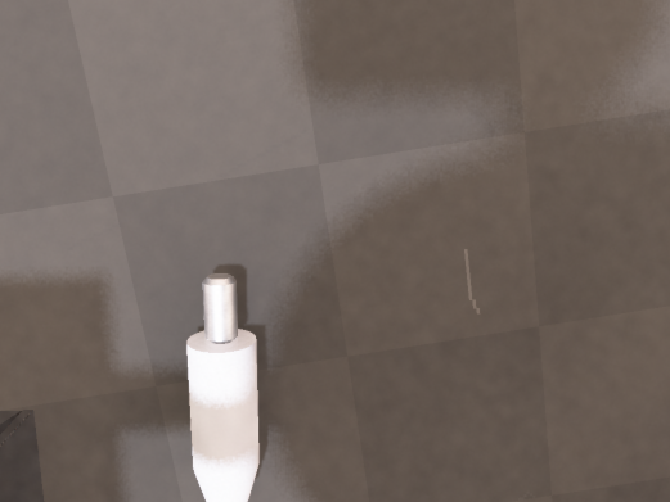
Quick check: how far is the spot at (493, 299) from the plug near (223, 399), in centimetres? 5
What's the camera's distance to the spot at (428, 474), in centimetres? 12
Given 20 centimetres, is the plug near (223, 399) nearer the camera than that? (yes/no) yes
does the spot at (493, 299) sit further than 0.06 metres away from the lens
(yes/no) yes
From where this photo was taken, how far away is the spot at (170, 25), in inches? 4
